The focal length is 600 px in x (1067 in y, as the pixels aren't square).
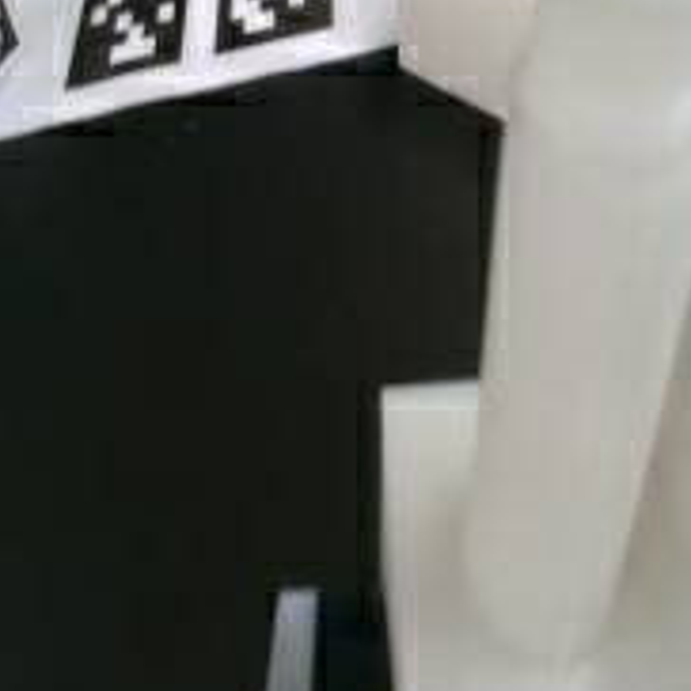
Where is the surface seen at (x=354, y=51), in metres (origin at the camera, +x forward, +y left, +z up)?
(0.224, -0.004, 0.063)

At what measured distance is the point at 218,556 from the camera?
0.16m

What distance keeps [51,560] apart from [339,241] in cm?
9.7

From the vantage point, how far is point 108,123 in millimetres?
231

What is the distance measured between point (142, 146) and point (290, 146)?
0.06 meters

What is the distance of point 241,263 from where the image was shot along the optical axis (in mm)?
195

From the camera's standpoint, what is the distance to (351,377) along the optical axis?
173 millimetres

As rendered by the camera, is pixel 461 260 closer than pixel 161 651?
No

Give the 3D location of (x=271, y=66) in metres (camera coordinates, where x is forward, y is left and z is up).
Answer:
(0.229, 0.028, 0.060)

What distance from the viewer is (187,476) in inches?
6.67

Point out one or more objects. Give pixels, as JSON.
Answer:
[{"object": "chair", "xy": [597, 313]}]

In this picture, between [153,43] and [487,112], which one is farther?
[153,43]

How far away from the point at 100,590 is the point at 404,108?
128 mm

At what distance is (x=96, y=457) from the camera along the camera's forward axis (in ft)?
0.58

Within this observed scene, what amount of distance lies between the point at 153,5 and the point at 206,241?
0.09 metres

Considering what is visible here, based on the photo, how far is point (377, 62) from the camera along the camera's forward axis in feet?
0.72

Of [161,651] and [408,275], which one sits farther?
[408,275]

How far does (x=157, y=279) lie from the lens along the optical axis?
198mm
